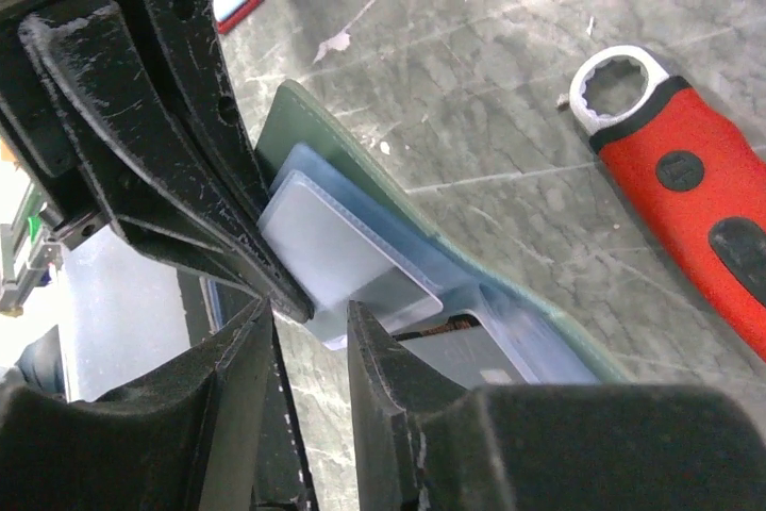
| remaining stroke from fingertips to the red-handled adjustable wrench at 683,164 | 3.7 cm |
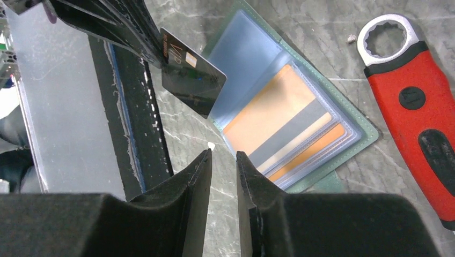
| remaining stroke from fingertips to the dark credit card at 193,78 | 6.2 cm |
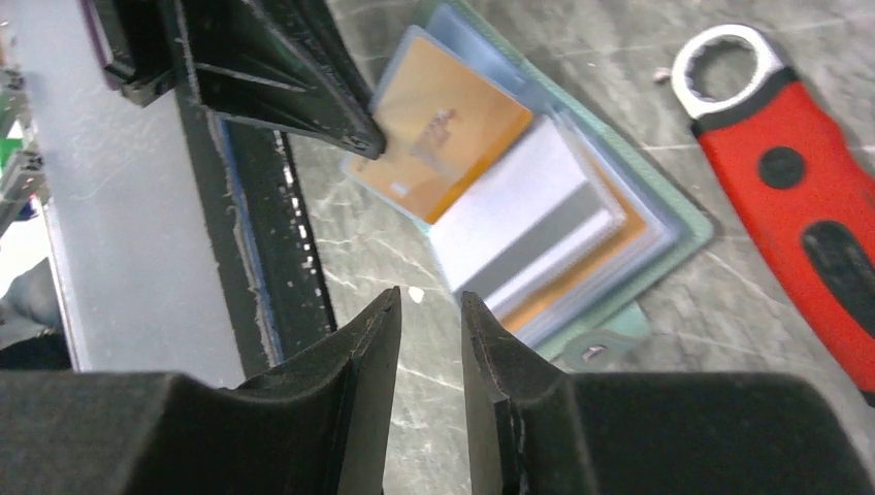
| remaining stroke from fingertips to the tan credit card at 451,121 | 7.9 cm |
